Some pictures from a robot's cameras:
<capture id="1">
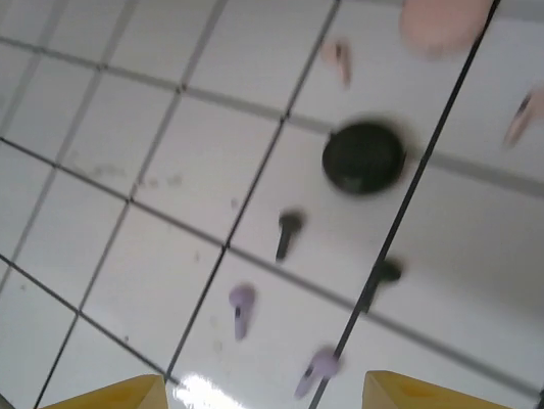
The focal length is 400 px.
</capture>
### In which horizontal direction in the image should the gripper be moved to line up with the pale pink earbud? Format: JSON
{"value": "right"}

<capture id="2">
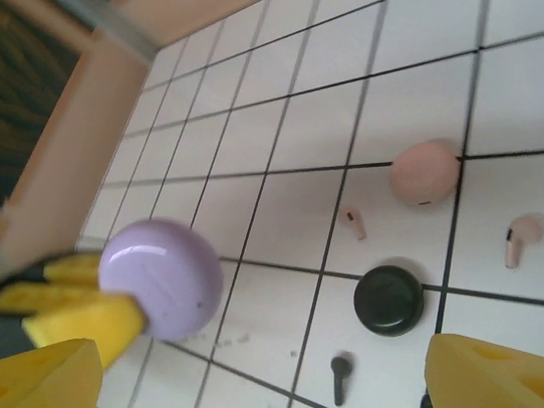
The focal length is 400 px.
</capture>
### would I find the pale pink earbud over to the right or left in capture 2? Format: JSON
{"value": "right"}

